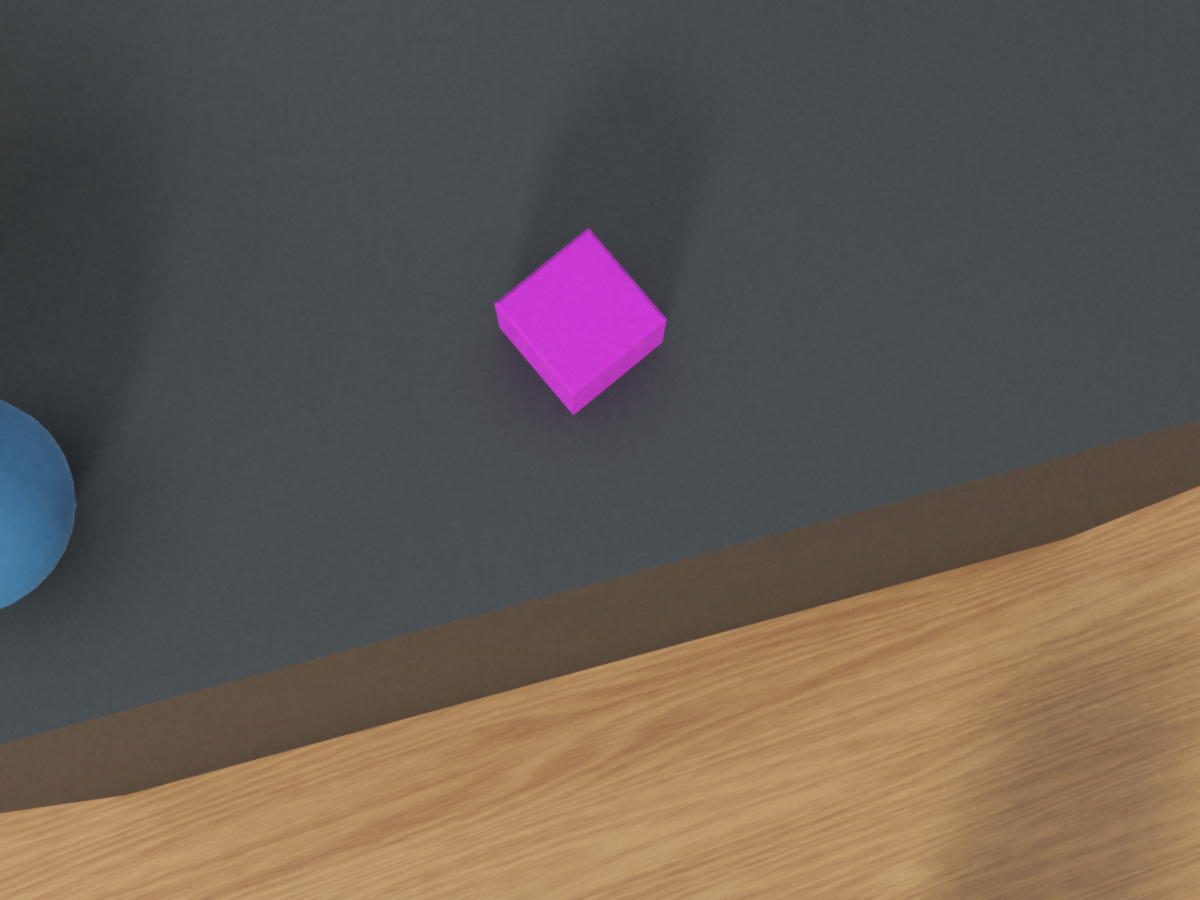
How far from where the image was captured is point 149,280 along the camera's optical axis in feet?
1.198

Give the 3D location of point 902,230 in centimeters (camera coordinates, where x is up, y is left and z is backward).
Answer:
(4.2, -5.8, -36.8)

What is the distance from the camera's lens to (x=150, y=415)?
36.1 cm

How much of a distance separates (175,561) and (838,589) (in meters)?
0.409

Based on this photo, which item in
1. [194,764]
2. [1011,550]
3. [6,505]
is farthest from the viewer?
[1011,550]

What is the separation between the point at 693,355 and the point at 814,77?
0.060 metres

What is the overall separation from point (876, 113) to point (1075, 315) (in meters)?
0.055

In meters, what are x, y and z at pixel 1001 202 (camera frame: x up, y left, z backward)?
(0.048, -0.078, -0.369)

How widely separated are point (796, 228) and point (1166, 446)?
0.349ft

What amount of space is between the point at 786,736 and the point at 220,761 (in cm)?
25.6

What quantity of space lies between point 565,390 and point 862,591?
504 mm

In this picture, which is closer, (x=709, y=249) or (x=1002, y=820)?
(x=709, y=249)

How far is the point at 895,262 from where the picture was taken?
36.7cm

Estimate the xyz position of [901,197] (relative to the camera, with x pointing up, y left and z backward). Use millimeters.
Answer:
(49, -58, -369)

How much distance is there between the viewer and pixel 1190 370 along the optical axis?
1.194ft

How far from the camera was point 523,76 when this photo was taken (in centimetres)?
37.2

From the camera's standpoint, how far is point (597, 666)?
2.825 feet

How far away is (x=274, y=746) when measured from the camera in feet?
2.472

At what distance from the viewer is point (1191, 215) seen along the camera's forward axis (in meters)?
0.368

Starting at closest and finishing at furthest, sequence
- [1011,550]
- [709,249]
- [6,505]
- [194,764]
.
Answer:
[6,505] < [709,249] < [194,764] < [1011,550]

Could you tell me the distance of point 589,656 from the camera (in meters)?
0.715

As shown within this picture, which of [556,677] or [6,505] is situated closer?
[6,505]

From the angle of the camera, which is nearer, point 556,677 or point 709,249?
point 709,249
